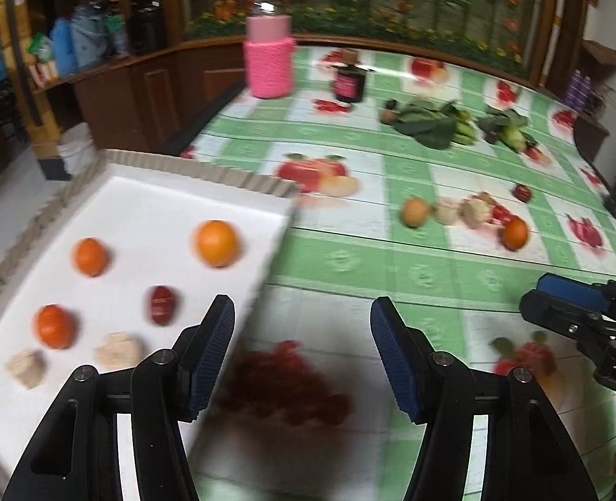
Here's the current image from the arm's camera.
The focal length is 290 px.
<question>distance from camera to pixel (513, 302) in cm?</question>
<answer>20.1 cm</answer>
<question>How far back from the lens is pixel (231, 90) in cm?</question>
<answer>45.5 cm</answer>
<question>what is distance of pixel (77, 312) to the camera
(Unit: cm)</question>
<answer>16.5 cm</answer>
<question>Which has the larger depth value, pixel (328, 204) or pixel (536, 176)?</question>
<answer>pixel (536, 176)</answer>
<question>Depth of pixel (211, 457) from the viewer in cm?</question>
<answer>13.0 cm</answer>
